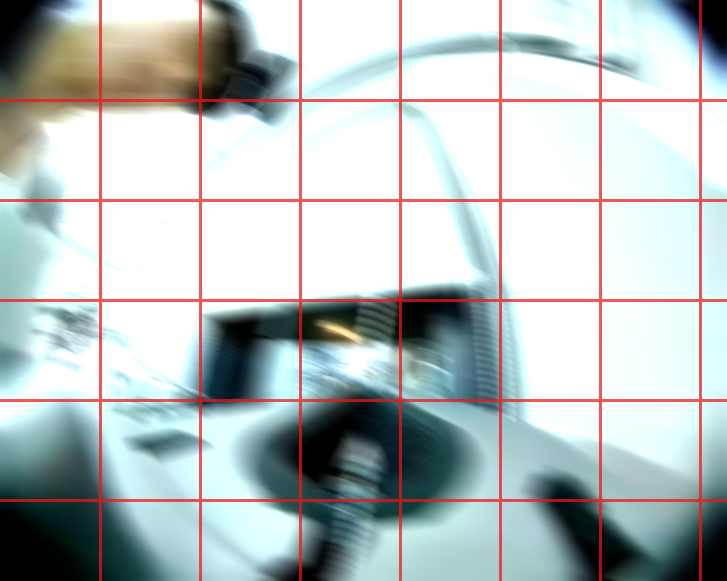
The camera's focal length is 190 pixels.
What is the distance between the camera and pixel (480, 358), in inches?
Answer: 7.8 inches
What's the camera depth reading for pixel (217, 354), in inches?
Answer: 19.8 inches
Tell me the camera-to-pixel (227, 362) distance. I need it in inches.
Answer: 20.6 inches
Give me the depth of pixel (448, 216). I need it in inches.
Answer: 11.4 inches
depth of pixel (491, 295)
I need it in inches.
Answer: 8.7 inches
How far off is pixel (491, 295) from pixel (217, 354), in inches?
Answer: 28.9 inches
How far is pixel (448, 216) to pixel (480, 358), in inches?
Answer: 9.1 inches
